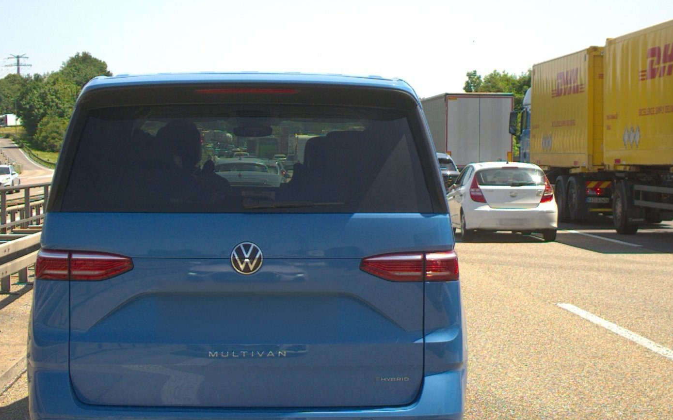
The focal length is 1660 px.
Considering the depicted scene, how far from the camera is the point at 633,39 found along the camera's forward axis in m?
33.8

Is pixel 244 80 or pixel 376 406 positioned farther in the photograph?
pixel 244 80

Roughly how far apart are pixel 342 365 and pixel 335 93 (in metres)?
1.09

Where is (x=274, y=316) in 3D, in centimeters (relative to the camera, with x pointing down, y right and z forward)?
(43, -25, 681)

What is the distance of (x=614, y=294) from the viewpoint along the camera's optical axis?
18.9 metres

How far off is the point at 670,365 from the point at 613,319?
11.5ft

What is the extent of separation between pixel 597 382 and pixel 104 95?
5.62m

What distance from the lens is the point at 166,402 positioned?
22.0 feet

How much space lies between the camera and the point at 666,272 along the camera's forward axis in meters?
22.3

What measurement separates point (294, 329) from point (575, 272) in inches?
633

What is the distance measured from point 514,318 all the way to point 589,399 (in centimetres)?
538

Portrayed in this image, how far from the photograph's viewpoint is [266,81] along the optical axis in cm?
736

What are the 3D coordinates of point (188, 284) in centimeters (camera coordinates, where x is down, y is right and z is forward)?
(30, -60, 668)

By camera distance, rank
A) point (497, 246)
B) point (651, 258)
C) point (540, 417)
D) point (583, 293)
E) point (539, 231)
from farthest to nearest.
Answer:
1. point (539, 231)
2. point (497, 246)
3. point (651, 258)
4. point (583, 293)
5. point (540, 417)

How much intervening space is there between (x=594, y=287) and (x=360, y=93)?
530 inches

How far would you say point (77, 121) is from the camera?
6.85 m

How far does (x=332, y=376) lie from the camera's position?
6679 millimetres

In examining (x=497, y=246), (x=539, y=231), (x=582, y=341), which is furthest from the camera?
(x=539, y=231)

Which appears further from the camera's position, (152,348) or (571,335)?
(571,335)

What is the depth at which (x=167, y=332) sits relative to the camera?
6.73 m

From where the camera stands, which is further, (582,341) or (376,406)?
(582,341)

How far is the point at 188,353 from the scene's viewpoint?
670cm

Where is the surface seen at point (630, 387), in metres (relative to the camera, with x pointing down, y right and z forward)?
(1.18, 1.96, 11.17)
